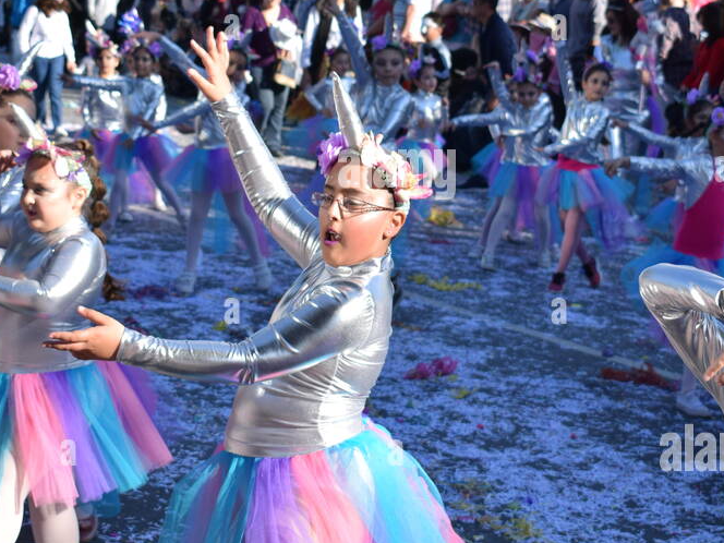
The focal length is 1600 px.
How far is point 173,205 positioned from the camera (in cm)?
1165

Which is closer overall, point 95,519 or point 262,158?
point 262,158

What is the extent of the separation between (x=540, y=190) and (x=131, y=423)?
237 inches

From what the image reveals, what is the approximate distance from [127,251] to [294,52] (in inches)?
199

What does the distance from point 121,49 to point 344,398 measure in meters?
14.3

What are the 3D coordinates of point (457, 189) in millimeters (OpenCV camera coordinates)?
(876, -756, 14655)

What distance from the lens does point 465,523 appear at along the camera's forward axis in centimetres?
640

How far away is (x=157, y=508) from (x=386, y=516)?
7.85 feet

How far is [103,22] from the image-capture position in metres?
18.8

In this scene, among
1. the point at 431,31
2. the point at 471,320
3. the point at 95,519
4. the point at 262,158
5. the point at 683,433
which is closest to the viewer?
the point at 262,158

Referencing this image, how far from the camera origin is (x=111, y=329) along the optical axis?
376cm

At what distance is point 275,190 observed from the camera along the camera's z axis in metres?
4.77

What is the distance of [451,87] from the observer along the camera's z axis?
49.5ft

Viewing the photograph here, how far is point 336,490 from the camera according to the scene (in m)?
4.26

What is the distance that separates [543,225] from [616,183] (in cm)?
62

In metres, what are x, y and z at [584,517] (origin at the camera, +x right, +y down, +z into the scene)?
(0.90, 0.99, 6.48)

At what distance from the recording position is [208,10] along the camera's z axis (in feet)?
60.1

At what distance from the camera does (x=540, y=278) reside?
1116 centimetres

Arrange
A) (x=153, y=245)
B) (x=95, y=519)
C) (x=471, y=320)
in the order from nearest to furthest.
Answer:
(x=95, y=519)
(x=471, y=320)
(x=153, y=245)

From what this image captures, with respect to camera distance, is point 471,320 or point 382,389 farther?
point 471,320

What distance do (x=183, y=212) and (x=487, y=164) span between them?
2556 millimetres

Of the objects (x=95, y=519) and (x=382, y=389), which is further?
(x=382, y=389)

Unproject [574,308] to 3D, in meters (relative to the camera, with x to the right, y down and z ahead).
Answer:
(1.37, 0.24, 10.34)
